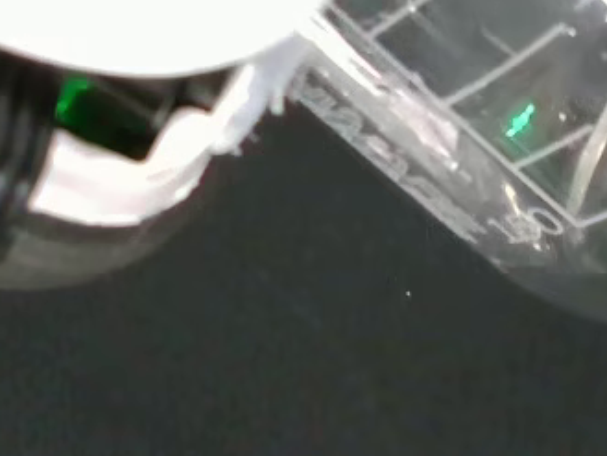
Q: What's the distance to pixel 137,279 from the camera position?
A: 25 centimetres
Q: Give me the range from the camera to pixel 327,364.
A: 27 centimetres
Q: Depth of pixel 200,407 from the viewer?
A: 26 centimetres
